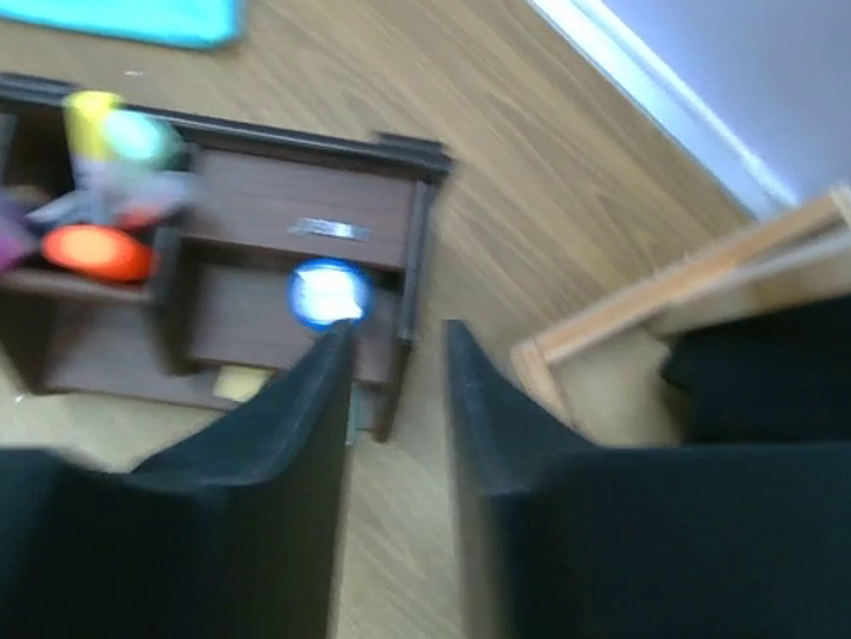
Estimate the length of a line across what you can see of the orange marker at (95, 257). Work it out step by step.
Physical span: about 1.8 cm
Endpoints: (91, 275), (103, 229)
Span in pixels = sqrt((103 - 91)^2 + (275 - 229)^2) = 48 px
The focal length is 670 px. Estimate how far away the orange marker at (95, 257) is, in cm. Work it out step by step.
Depth = focal length * physical span / span in pixels = 670 * 1.8 / 48 = 25.1 cm
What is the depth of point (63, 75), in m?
0.416
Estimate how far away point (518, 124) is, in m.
0.442
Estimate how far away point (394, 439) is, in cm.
39.0
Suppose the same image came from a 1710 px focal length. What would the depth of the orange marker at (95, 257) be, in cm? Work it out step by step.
Depth = focal length * physical span / span in pixels = 1710 * 1.8 / 48 = 64.1 cm
